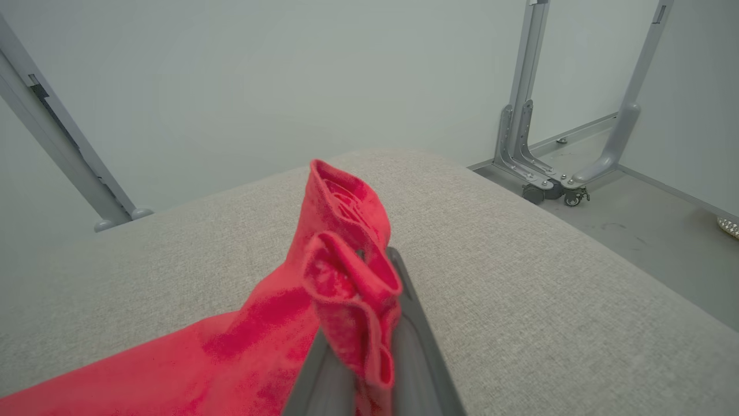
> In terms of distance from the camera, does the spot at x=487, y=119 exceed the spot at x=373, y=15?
yes
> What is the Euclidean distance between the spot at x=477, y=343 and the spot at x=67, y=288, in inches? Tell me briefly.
roughly 12.0 inches
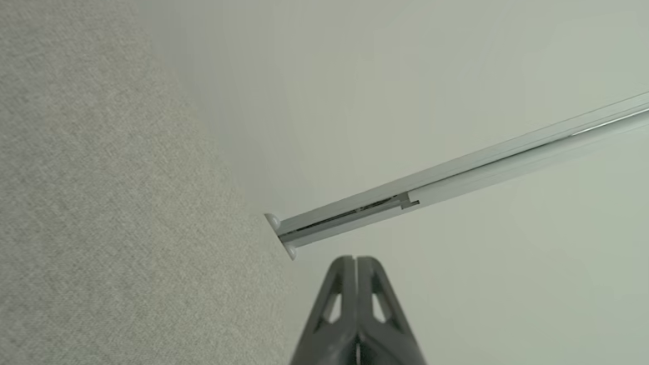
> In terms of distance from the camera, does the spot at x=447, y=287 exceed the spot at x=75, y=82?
yes
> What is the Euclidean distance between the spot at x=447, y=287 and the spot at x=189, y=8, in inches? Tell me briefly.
roughly 26.6 inches
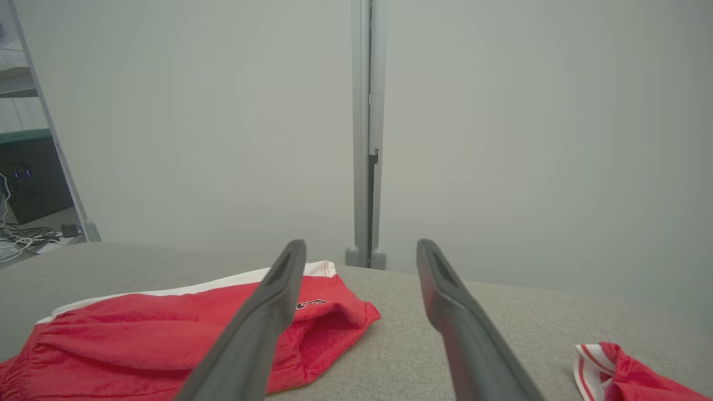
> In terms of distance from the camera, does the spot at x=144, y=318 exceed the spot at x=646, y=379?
yes
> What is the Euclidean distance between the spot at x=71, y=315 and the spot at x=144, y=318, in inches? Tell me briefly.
roughly 2.5 inches
